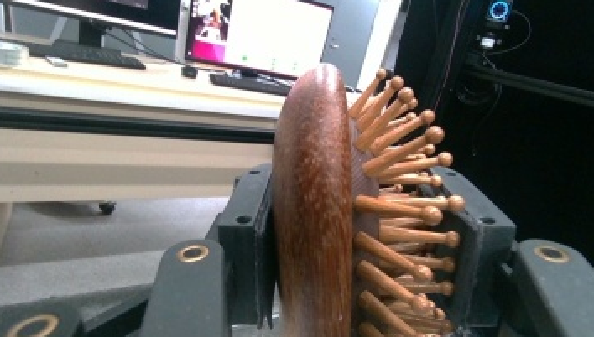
Quick one: depth of the spot at pixel column 524, row 180?
a. 398cm
b. 728cm
c. 119cm
d. 217cm
c
Of the spot at pixel column 544, row 289 and the spot at pixel column 447, row 84, which is a longer way from the camera?
a. the spot at pixel column 447, row 84
b. the spot at pixel column 544, row 289
a
Find the distance between the spot at pixel column 56, row 106 and the camera.
a. 175cm
b. 105cm
b
Let me know the depth of the spot at pixel column 148, row 113.
a. 37cm
b. 117cm
c. 210cm
d. 65cm
b
How far into the scene is the spot at pixel column 512, row 287, counting from the camera?
a. 7cm
b. 11cm
a
